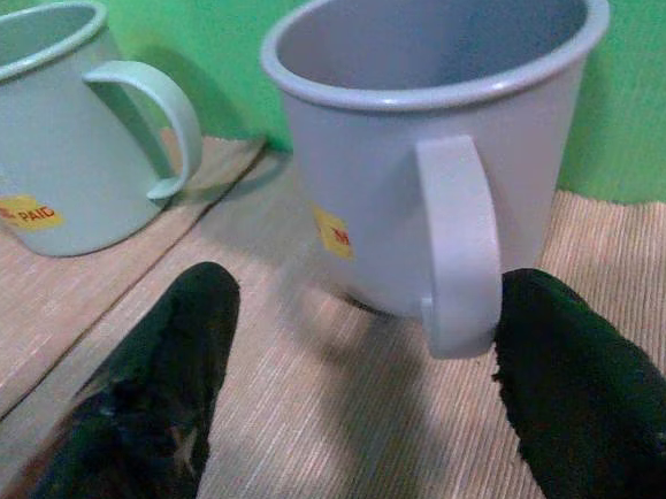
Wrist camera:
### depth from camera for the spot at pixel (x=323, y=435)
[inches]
5.6

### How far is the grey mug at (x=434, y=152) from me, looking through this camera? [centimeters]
10.1

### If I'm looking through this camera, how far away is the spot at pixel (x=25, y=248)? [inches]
9.1

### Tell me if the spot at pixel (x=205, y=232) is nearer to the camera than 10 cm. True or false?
False.

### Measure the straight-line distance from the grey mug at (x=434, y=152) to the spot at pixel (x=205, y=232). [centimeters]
14.6

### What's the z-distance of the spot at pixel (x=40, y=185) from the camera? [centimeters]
19.0

